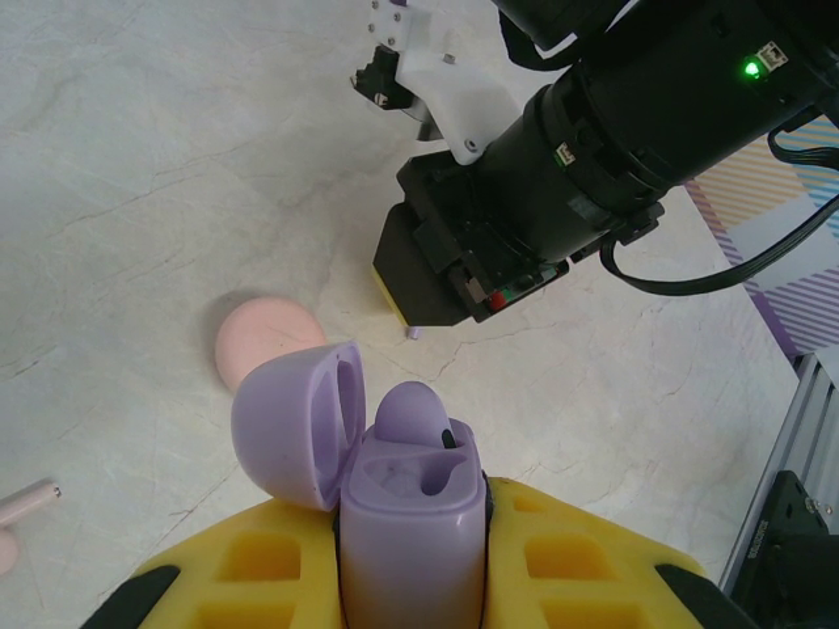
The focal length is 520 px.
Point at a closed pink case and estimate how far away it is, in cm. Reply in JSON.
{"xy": [266, 337], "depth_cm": 22.1}
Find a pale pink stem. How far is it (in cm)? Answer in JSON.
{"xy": [26, 498], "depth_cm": 17.3}
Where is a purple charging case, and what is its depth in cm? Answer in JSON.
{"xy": [409, 577], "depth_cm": 6.1}
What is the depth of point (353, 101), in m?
0.33
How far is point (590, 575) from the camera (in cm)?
6.6
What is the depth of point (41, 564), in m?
0.17
